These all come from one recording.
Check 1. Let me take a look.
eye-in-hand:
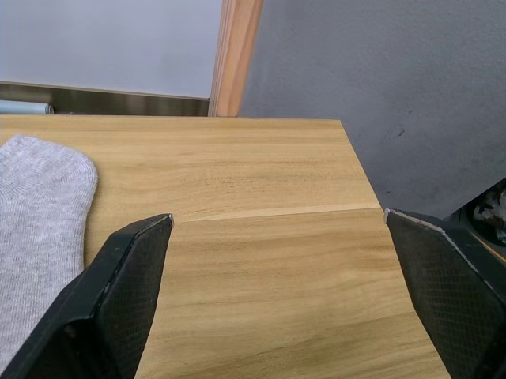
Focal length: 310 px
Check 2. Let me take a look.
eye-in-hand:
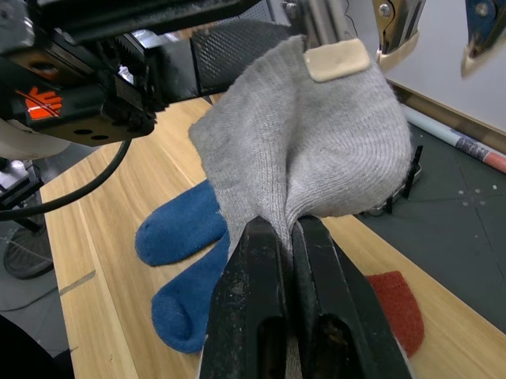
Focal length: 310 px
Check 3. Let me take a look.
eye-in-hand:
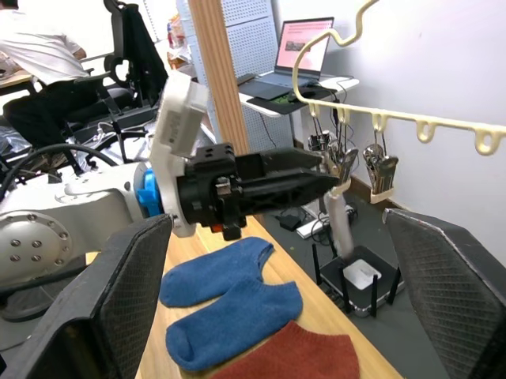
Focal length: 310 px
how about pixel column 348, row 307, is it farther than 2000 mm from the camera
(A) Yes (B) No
(B) No

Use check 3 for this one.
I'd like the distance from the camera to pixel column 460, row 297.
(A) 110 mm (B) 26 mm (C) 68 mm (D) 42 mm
(C) 68 mm

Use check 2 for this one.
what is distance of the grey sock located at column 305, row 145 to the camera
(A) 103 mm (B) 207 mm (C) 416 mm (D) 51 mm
(A) 103 mm

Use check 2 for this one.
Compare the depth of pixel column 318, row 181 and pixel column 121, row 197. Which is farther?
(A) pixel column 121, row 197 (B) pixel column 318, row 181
(A) pixel column 121, row 197

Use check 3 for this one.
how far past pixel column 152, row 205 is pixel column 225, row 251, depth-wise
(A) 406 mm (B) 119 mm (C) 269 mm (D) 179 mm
(C) 269 mm

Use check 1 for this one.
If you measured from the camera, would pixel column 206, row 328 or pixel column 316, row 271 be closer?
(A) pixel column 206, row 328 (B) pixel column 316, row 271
(A) pixel column 206, row 328

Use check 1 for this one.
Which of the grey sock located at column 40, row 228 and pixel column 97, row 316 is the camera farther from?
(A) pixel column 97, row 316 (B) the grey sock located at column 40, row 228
(B) the grey sock located at column 40, row 228

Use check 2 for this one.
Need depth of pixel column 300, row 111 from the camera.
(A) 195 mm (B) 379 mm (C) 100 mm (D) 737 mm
(C) 100 mm

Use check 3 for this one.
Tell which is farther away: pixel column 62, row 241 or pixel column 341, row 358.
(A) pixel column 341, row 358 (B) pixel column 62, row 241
(A) pixel column 341, row 358

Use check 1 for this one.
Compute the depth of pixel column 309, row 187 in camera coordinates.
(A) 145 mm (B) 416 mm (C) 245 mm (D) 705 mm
(C) 245 mm

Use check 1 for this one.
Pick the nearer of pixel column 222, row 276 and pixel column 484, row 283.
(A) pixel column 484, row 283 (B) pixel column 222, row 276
(A) pixel column 484, row 283

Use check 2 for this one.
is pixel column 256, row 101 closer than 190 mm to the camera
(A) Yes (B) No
(A) Yes

